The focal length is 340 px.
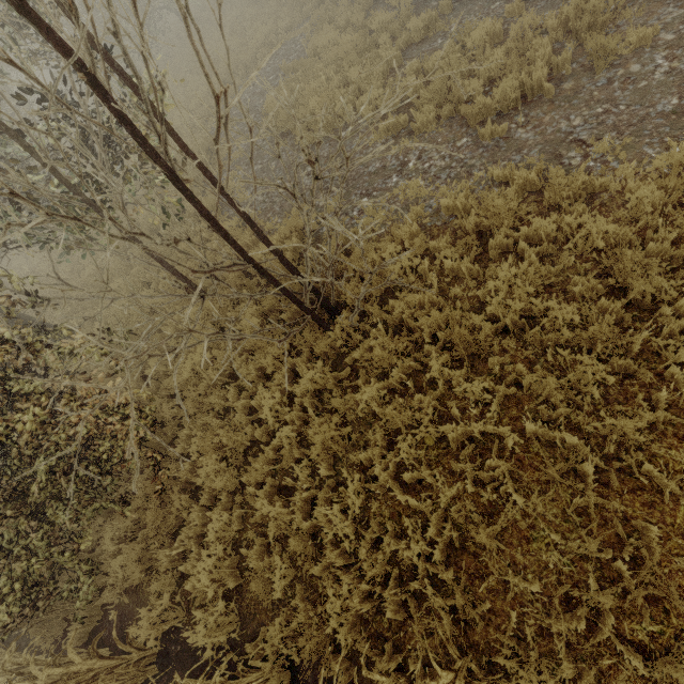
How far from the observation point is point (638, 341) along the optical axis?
143 inches

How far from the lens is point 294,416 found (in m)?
5.40

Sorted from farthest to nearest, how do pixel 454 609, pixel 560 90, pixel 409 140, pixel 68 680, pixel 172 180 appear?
pixel 409 140, pixel 560 90, pixel 68 680, pixel 454 609, pixel 172 180

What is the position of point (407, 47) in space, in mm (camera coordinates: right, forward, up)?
(1859, 9672, 8327)

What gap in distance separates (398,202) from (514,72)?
3.16 meters

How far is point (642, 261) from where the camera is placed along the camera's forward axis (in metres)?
4.15

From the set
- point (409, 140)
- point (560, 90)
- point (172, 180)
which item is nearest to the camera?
point (172, 180)

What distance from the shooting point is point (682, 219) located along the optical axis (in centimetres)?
425

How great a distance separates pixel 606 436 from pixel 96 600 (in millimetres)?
8040

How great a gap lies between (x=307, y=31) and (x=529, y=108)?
12.2 metres

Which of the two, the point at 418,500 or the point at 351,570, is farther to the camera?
the point at 418,500

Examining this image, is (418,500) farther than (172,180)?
Yes

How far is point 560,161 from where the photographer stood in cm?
564

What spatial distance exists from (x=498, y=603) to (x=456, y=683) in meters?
1.01

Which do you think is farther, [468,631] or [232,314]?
[232,314]

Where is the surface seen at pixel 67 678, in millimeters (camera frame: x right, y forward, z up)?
(-3202, 3994, -3925)

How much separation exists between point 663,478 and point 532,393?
54.3 inches

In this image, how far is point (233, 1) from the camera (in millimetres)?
21000

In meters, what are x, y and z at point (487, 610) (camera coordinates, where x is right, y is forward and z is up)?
(1.51, 3.54, -2.78)

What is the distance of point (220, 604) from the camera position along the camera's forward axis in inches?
171

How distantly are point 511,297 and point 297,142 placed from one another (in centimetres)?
770

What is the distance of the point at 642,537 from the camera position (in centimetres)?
325

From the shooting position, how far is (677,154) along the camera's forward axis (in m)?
4.21
